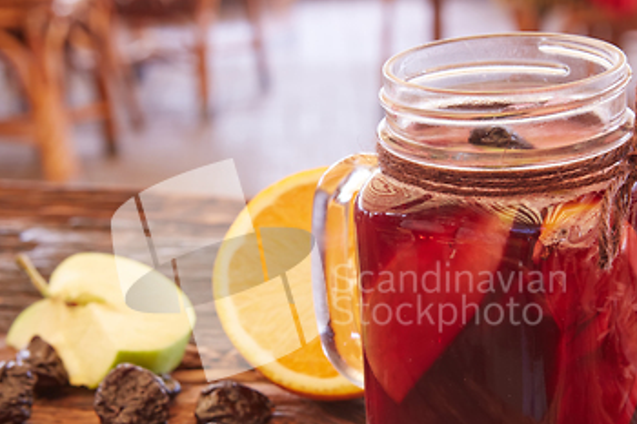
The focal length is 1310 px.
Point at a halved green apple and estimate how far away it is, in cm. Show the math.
Pixel: (106, 317)
Endpoints: (24, 310), (192, 326)
Apparent span = √((192 - 24)² + (326 - 310)²) = 169 px
Real span ≈ 5.8 cm
Distance from the camera = focal length · real span / apparent span = 1310 · 5.8 / 169 = 45.0 cm
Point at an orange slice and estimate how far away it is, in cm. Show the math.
Pixel: (277, 290)
Endpoints: (261, 191), (293, 392)
Apparent span = √((293 - 261)² + (392 - 191)²) = 204 px
Real span ≈ 6.6 cm
Distance from the camera = focal length · real span / apparent span = 1310 · 6.6 / 204 = 42.4 cm
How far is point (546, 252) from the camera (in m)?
0.327
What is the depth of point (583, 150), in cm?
33.3
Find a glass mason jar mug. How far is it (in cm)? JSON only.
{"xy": [495, 284], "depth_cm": 33.1}
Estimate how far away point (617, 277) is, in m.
0.340
